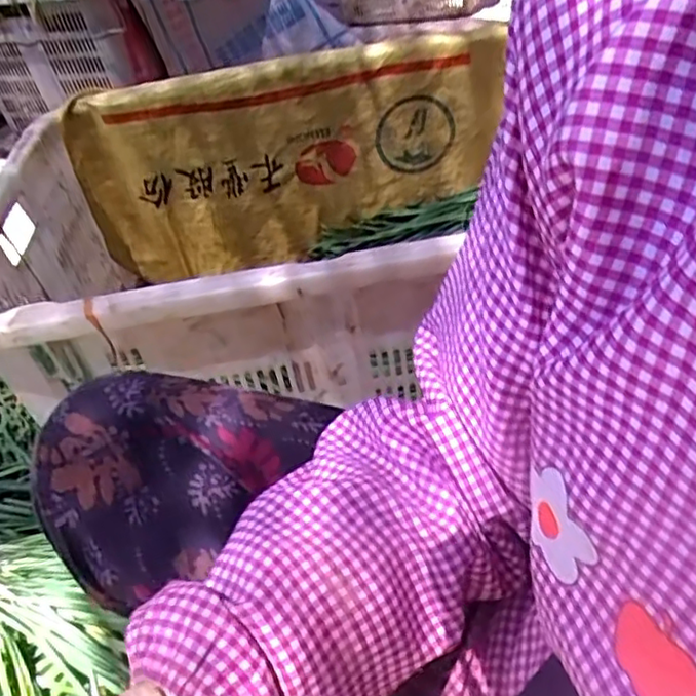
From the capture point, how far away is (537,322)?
0.846 ft

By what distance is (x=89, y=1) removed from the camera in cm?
115.7

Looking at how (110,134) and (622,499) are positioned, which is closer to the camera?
(622,499)

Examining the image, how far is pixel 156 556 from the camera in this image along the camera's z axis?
358mm

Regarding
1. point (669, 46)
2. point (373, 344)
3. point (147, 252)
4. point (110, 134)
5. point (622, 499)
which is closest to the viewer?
point (669, 46)

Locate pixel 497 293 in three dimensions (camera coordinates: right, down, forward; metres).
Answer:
(0.060, -0.022, 0.267)

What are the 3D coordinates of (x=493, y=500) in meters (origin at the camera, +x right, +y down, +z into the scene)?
(0.069, 0.073, 0.319)

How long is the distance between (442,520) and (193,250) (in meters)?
0.742

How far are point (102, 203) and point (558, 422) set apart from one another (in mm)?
788

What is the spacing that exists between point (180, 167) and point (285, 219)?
0.557 feet

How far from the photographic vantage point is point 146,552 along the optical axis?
0.357 meters

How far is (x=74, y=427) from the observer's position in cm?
37.3

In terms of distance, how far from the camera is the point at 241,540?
0.305 meters

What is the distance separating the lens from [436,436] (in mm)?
327

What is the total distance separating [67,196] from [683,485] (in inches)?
30.44

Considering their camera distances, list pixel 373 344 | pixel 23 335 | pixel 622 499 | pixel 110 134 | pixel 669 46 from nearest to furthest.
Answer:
1. pixel 669 46
2. pixel 622 499
3. pixel 23 335
4. pixel 373 344
5. pixel 110 134

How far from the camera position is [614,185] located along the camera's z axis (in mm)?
180

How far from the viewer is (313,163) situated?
3.099 ft

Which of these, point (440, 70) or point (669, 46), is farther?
point (440, 70)

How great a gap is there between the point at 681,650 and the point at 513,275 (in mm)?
135

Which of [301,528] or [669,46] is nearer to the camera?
[669,46]

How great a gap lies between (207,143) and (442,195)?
1.150 ft

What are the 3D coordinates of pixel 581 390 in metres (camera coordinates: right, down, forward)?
(0.070, 0.013, 0.199)
